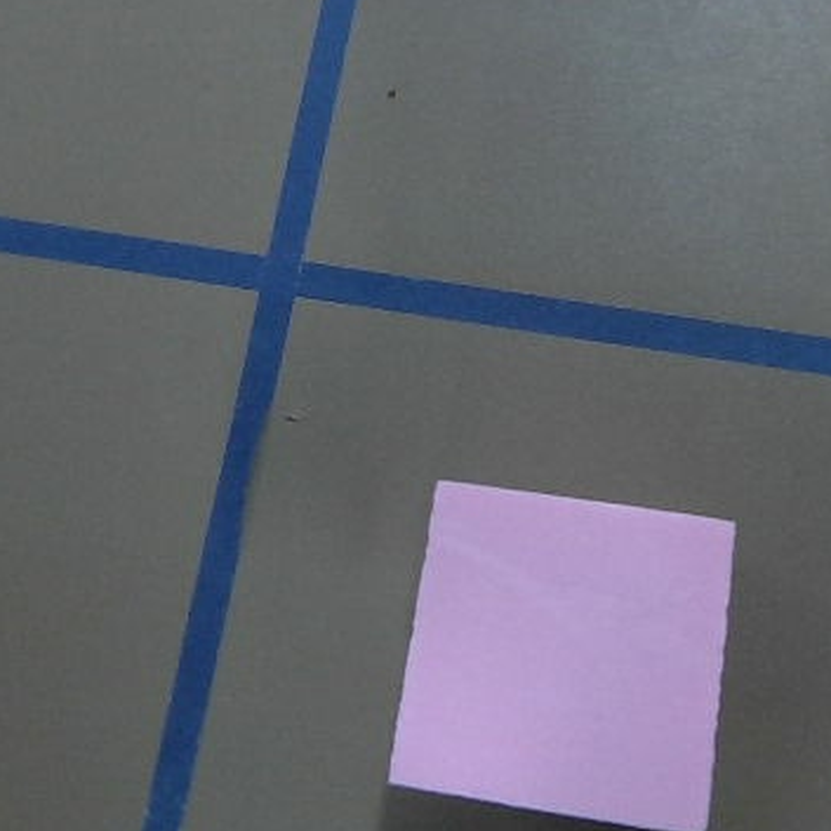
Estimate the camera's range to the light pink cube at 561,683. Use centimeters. 21.7 cm
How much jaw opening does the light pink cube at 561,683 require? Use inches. 2.4 in
